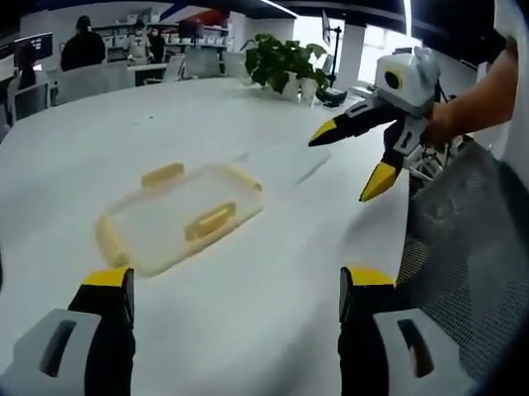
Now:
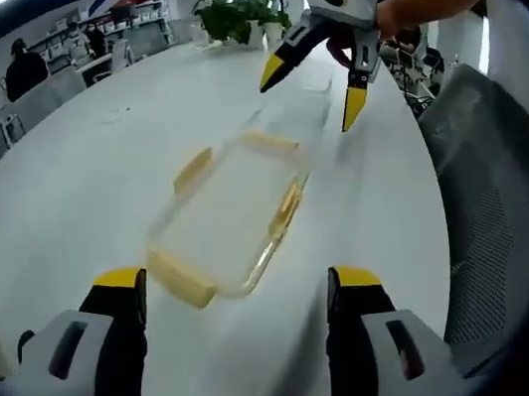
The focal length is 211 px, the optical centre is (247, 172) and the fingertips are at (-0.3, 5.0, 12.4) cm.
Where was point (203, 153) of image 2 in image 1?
[174, 165]
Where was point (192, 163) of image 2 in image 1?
[162, 169]
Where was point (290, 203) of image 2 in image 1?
[214, 223]
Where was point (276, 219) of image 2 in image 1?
[193, 228]
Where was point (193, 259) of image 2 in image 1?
[127, 234]
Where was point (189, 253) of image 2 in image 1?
[127, 229]
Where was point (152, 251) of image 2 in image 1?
[103, 216]
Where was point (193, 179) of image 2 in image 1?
[162, 182]
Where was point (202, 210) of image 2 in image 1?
[155, 206]
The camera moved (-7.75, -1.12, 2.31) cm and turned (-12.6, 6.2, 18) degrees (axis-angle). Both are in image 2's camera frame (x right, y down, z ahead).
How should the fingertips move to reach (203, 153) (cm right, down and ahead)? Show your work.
Match in image 1: (174, 165)
Lens distortion: small
Corrected for the turn = (174, 165) rotated by (12.6, -6.2, -18) degrees = (140, 145)
Shift in x = 140 - 203 = -63 px
Pixels from centre = 140 - 247 = -107 px
Depth = (focal length × move right - pixels from centre × move ahead) / shift = (211 × (-7.75) - (-107) × 2.31) / (-63) = (-1635.25 - (-247.17)) / (-63) = -1388.08 / (-63) = 22.0 cm
Right of the camera = (x - centre x) × depth / focal length = (203 - 247) × 22.0 / 211 = -4.6 cm
Down from the camera = (y - centre y) × depth / focal length = (153 - 172) × 22.0 / 211 = -2.0 cm
Offset = (right, down, depth) - fingertips = (-4.6, -2.0, 22.0) - (-0.3, 5.0, 12.4) = (-4.3, -7.0, 9.6) cm
Would the fingertips close on that exact spot? no
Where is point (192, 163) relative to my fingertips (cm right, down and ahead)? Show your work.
Match in image 1: (162, 169)
Lens distortion: small
Corrected for the turn = (162, 169) rotated by (12.6, -6.2, -18) degrees = (129, 153)
Shift in x = 129 - 192 = -63 px
Pixels from centre = 129 - 247 = -118 px
Depth = (focal length × move right - pixels from centre × move ahead) / shift = (211 × (-7.75) - (-118) × 2.31) / (-63) = (-1635.25 - (-272.58)) / (-63) = -1362.67 / (-63) = 21.6 cm
Right of the camera = (x - centre x) × depth / focal length = (192 - 247) × 21.6 / 211 = -5.6 cm
Down from the camera = (y - centre y) × depth / focal length = (163 - 172) × 21.6 / 211 = -0.9 cm
Offset = (right, down, depth) - fingertips = (-5.6, -0.9, 21.6) - (-0.3, 5.0, 12.4) = (-5.3, -5.9, 9.2) cm
Would the fingertips close on that exact spot? no
